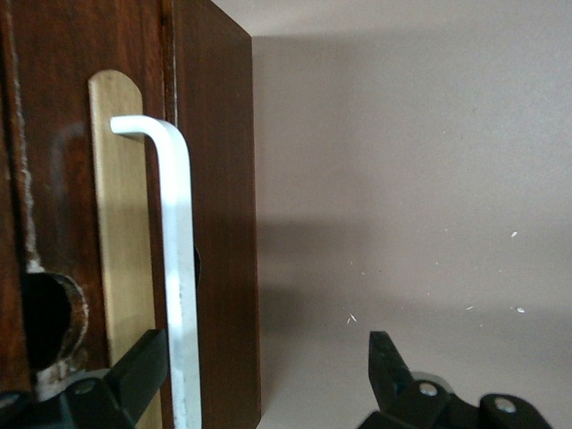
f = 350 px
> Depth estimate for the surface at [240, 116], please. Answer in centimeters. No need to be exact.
27 centimeters.
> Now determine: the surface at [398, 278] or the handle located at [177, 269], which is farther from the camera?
That's the surface at [398, 278].
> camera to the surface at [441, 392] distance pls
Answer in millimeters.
102 millimeters from the camera.
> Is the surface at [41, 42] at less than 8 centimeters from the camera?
No
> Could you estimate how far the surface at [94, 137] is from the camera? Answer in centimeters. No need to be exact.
14 centimeters or so.
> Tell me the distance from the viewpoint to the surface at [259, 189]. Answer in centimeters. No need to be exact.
Close to 30 centimeters.
